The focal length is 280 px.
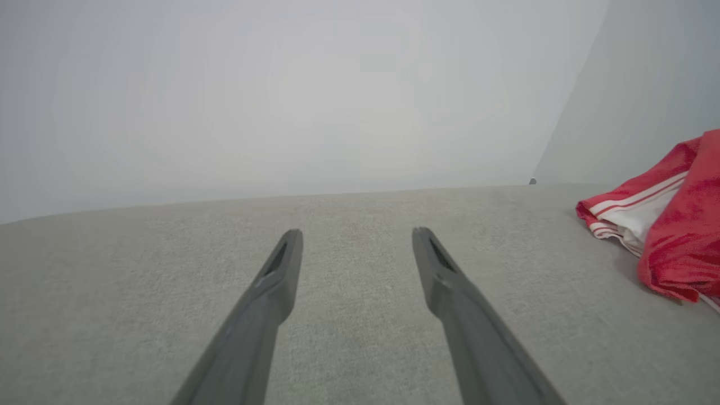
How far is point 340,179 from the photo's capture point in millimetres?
554

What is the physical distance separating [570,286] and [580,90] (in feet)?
1.91

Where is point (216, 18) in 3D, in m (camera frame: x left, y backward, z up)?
(0.192, -0.370, 0.240)

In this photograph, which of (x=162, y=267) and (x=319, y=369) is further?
(x=162, y=267)

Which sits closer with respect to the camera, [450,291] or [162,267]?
[450,291]

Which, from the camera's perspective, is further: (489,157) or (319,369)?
(489,157)

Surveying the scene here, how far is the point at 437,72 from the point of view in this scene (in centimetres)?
50.5

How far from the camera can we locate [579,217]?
1.181ft

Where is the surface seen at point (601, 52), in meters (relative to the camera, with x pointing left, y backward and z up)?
(-0.532, -0.585, 0.312)

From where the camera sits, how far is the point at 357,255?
10.56 inches

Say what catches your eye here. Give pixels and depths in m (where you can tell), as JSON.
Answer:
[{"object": "pale wall", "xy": [280, 96], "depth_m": 0.446}, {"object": "garment", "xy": [670, 225]}]

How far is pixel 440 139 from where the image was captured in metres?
0.58

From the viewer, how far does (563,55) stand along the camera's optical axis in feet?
1.86

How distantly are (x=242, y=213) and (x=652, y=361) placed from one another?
39.2 centimetres

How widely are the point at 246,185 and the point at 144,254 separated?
10.06 inches

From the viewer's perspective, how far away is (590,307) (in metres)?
0.23

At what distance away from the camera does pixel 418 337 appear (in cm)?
19.7

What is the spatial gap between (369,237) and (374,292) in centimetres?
7.5
